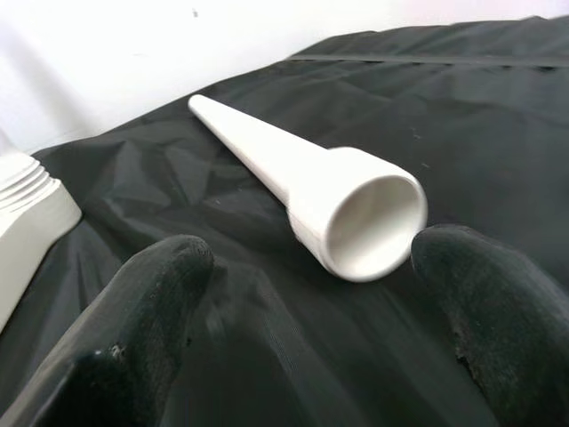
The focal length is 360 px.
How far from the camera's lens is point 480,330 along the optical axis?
0.244 feet

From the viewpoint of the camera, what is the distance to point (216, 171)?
287mm

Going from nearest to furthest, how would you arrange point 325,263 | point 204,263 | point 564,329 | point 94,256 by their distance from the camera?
point 564,329 < point 204,263 < point 325,263 < point 94,256

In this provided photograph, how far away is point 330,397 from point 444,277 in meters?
0.057

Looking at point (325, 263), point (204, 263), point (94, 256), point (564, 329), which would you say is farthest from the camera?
point (94, 256)

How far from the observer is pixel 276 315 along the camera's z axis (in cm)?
14.8

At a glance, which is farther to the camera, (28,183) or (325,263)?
(28,183)

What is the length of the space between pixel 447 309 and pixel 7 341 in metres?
0.224

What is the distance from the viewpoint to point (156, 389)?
0.068 metres

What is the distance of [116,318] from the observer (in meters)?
0.061

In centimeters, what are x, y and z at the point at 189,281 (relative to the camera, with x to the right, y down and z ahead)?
(-2.3, 1.8, 8.7)

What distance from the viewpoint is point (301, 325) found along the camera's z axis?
142 millimetres

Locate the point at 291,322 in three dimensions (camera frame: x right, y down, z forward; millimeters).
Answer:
(3, 46, 144)

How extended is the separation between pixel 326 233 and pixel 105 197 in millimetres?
234

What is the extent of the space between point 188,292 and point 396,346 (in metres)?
0.077

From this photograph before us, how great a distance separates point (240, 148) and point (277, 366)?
149 mm

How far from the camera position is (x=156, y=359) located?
67 millimetres

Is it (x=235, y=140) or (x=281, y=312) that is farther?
(x=235, y=140)

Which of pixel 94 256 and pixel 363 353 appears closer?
pixel 363 353

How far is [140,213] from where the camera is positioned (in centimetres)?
25.9

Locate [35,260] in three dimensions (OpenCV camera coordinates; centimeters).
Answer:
(-17.3, 3.6, 24.7)

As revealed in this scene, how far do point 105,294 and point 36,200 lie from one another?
0.240 m

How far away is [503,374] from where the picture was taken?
6.8 centimetres
